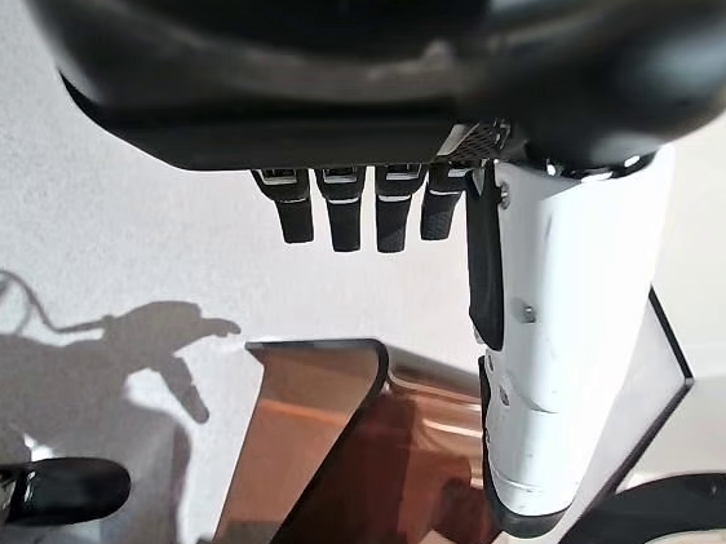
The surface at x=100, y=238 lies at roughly 20.7 inches from the camera.
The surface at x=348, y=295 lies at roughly 28.3 inches from the camera.
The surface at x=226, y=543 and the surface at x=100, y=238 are 16.1 inches apart.
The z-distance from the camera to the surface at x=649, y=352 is 55.1 inches.
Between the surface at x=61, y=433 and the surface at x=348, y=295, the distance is 16.8 inches.
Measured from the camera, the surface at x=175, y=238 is 22.8 inches away.
